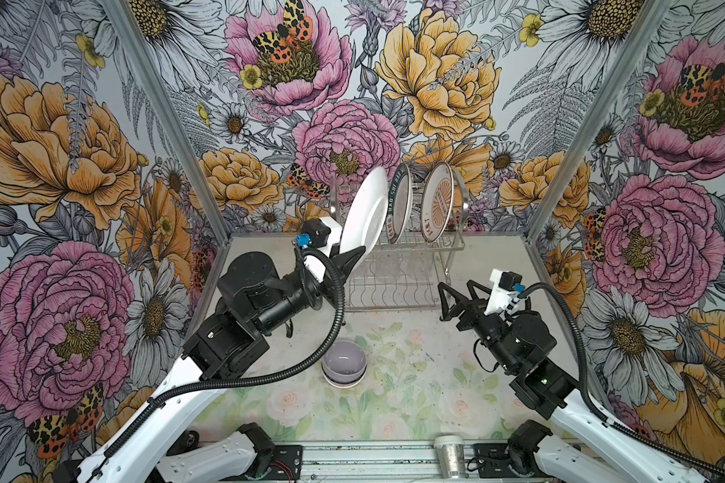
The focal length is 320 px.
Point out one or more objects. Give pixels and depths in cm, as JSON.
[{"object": "pink patterned bowl", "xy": [337, 385], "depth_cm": 80.7}, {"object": "white cylinder on rail", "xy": [451, 456], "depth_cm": 72.2}, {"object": "pink patterned white plate", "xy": [435, 200], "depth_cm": 86.3}]
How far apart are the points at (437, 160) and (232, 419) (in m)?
0.96
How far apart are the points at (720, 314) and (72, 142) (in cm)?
129.2
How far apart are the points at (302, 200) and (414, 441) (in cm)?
84.2
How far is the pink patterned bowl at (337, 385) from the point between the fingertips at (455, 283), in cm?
38.6
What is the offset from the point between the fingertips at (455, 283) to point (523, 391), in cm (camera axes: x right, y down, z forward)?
7.2, 17.4, -16.4
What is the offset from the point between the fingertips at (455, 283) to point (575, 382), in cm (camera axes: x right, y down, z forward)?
15.3, 15.6, -17.4
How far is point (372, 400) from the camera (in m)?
0.85
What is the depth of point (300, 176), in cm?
109.7
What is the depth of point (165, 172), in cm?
92.5
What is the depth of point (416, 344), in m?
0.95
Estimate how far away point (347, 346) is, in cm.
86.3
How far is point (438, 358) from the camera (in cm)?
92.5
